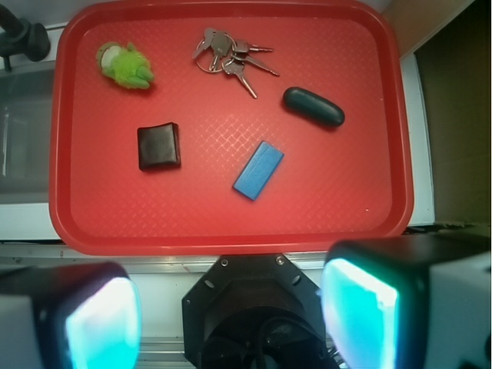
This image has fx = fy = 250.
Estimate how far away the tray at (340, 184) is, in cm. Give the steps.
True span ~ 41.4 cm
Opposite edges: (52, 128), (406, 126)
Span in pixels = sqrt((406 - 52)**2 + (128 - 126)**2) = 354 px
Distance = focal length * true span / span in pixels = 250 * 41.4 / 354 = 29.2 cm
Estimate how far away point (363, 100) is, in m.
0.305
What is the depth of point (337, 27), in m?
0.310
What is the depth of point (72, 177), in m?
0.290
